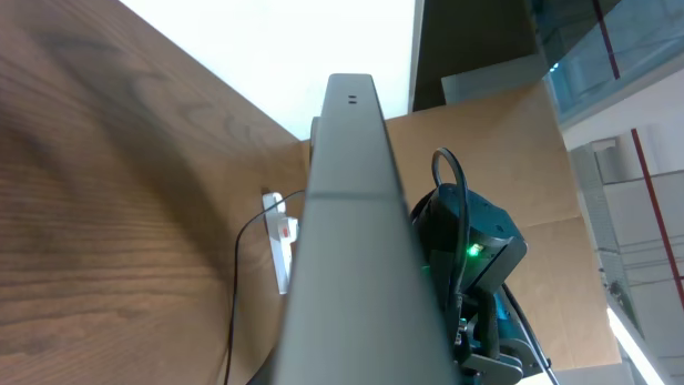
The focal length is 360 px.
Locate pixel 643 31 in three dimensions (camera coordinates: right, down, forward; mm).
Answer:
(2162, -1153, 2548)

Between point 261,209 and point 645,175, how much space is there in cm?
329.4

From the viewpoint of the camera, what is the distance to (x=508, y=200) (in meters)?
1.043

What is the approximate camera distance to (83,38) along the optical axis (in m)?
0.346

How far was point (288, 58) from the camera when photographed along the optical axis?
639 mm

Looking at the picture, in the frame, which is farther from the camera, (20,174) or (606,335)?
(606,335)

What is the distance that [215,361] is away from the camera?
452mm

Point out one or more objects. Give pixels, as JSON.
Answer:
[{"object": "phone", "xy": [345, 214]}]

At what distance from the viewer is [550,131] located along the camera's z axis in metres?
1.033

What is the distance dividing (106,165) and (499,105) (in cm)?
102.8

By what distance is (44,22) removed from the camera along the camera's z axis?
30.7 cm

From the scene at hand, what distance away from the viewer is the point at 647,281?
9.169 feet

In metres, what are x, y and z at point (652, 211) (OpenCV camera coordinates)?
(2.443, 0.148, 2.794)

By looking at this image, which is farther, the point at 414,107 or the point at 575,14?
the point at 575,14

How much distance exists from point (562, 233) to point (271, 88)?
0.884 m

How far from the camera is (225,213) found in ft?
1.854

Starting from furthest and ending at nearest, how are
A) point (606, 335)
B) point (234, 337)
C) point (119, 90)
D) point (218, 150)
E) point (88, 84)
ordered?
point (606, 335) > point (218, 150) > point (234, 337) > point (119, 90) > point (88, 84)

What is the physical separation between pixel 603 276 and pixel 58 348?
3840 millimetres
